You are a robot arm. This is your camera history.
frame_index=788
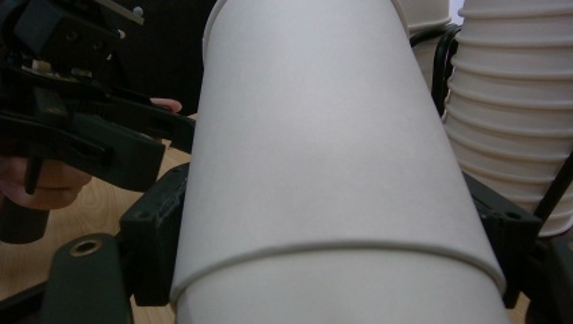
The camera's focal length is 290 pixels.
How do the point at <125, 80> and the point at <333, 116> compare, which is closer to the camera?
The point at <333, 116>
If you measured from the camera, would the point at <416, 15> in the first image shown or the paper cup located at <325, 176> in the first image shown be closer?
The paper cup located at <325, 176> in the first image shown
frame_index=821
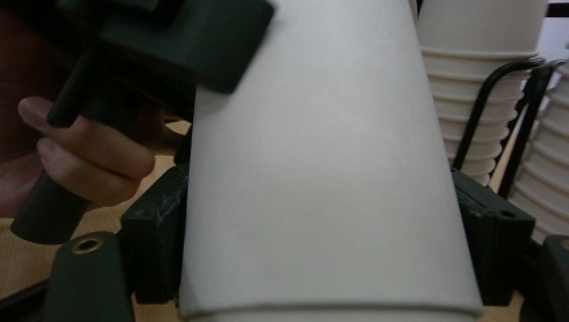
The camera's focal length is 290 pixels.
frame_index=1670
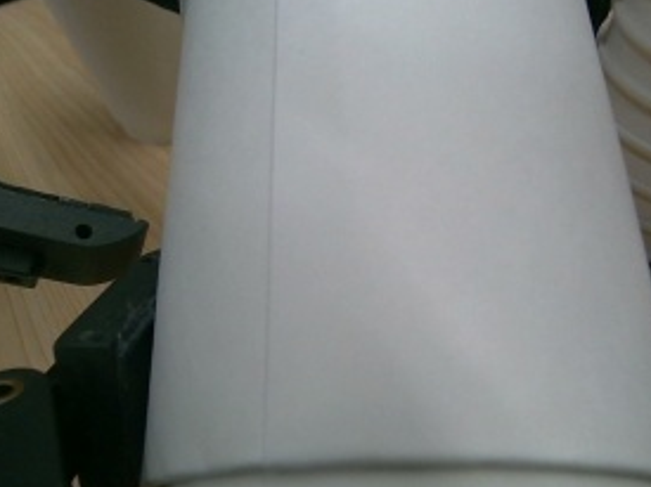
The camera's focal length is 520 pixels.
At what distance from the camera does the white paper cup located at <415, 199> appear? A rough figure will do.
About 0.06 meters
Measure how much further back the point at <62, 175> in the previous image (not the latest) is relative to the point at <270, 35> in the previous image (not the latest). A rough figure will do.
About 0.05 meters
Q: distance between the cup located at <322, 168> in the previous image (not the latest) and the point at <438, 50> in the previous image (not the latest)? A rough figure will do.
About 0.19 meters
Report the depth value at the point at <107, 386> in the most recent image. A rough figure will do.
About 0.06 meters
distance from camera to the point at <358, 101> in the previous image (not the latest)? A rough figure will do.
About 0.06 meters
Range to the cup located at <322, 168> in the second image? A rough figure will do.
About 0.06 meters
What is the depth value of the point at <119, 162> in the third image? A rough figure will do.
About 0.26 meters
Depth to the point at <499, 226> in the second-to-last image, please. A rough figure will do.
About 0.06 meters
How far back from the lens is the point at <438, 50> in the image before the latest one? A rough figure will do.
About 0.20 meters
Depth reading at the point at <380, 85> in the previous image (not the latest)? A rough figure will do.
About 0.07 meters
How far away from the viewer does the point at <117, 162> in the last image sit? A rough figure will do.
About 0.26 meters
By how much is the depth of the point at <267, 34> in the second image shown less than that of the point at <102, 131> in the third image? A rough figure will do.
0.21 meters
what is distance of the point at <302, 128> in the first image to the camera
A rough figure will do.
About 0.07 meters
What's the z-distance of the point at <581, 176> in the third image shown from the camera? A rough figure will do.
About 0.06 meters
